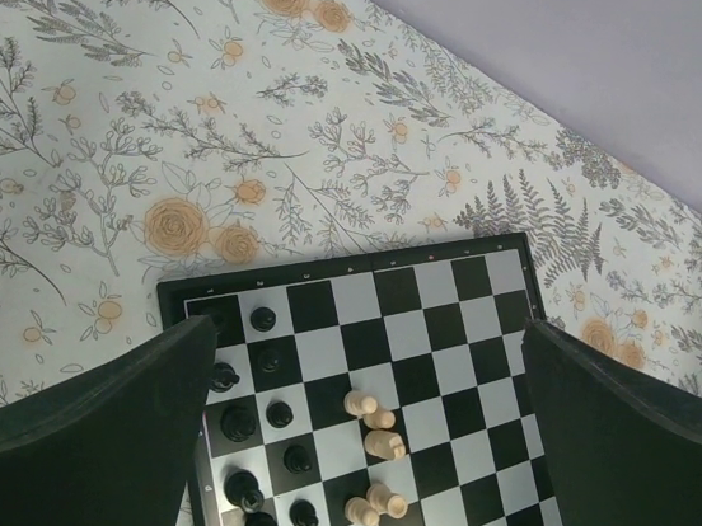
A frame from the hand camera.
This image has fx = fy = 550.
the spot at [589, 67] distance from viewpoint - 43.2 cm
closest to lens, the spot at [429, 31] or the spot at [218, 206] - the spot at [218, 206]
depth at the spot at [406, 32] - 45.4 cm
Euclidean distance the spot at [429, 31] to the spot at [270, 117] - 16.6 cm
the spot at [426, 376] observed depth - 38.5 cm
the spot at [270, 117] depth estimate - 39.8 cm
